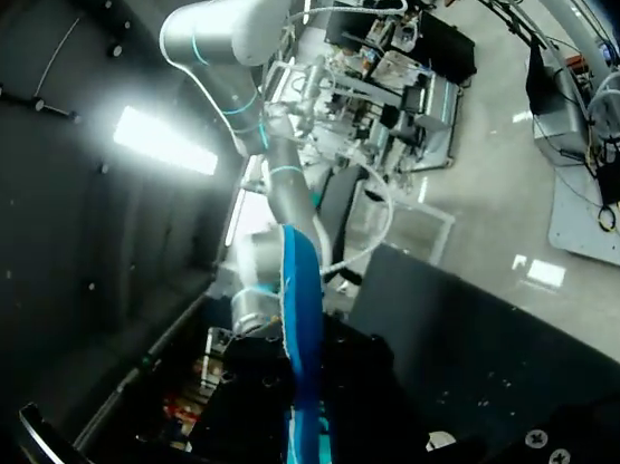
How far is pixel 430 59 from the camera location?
134.5 centimetres

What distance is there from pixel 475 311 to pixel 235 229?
7.013 meters

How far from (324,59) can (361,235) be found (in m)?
2.056

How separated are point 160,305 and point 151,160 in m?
2.829

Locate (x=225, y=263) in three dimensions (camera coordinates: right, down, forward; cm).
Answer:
(-262.7, 98.5, 695.2)

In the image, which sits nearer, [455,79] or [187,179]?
[455,79]

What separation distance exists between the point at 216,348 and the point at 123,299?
6.929ft

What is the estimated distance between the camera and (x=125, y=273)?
2605mm

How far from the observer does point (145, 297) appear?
12.267ft

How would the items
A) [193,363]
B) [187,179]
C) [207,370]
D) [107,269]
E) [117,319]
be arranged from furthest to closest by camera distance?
[187,179], [193,363], [207,370], [117,319], [107,269]

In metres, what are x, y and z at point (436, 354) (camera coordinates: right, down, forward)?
(0.194, 0.187, 0.289)

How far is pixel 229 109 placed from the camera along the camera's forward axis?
0.407 meters

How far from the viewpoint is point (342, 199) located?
4.732ft

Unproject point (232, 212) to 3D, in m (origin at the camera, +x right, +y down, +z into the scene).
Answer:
(-2.219, -0.565, 6.552)

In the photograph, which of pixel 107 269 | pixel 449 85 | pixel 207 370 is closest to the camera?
pixel 449 85

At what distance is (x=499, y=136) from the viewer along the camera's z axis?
0.982 metres

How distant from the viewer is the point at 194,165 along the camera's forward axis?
2.924 m

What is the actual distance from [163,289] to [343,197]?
4.823 meters

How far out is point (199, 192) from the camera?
5.375 metres

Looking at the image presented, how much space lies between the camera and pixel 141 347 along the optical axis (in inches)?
107.33

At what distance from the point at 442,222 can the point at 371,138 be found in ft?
6.549

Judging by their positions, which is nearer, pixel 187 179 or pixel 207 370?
pixel 207 370
